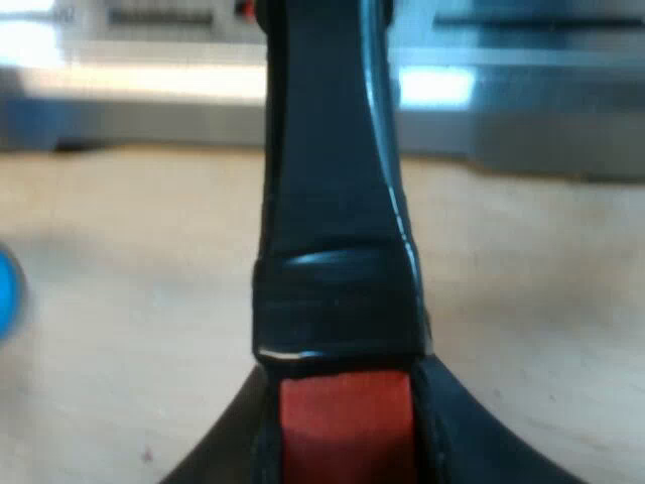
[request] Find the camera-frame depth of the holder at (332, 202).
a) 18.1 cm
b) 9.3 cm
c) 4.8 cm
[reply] b) 9.3 cm
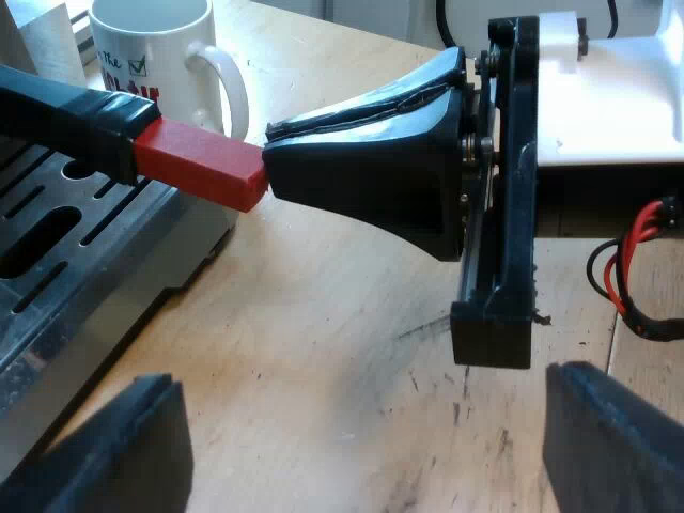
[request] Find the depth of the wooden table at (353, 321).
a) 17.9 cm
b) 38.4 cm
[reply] b) 38.4 cm
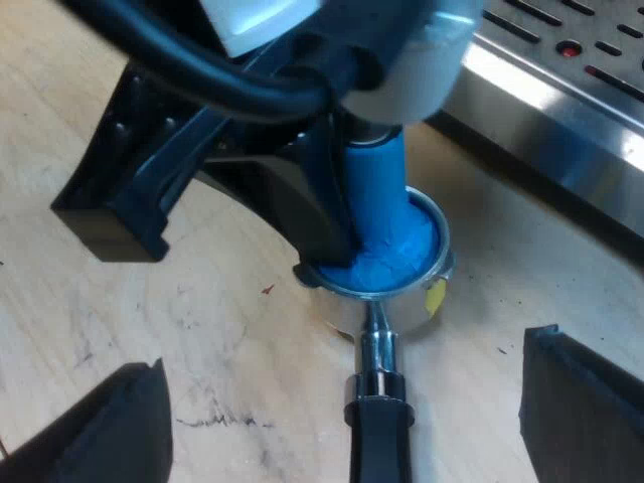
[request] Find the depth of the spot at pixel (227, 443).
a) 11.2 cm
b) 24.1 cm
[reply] b) 24.1 cm
